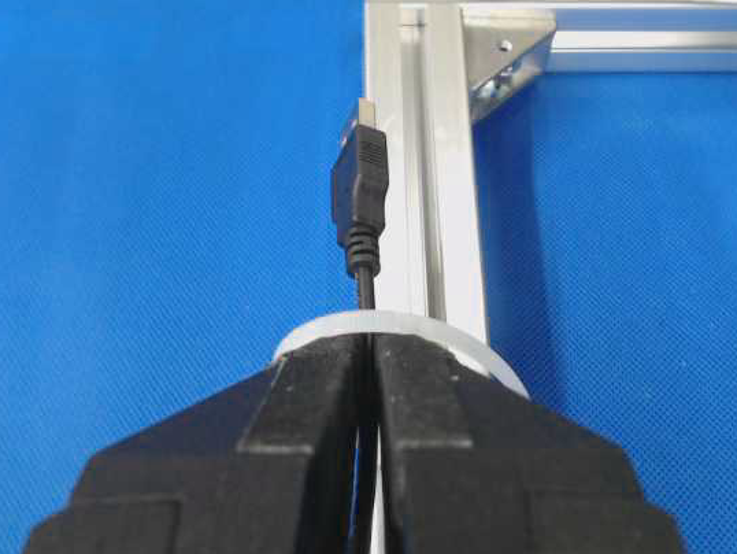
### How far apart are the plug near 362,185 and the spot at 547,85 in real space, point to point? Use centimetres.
15.0

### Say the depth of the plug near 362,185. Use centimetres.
16.6

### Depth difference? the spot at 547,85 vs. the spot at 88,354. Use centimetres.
5.3

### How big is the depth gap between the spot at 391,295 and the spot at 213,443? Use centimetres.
13.7

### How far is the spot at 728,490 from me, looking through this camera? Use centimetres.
21.9

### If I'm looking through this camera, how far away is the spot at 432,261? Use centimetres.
23.4

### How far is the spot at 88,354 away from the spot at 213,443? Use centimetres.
17.0

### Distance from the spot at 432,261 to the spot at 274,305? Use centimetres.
4.8

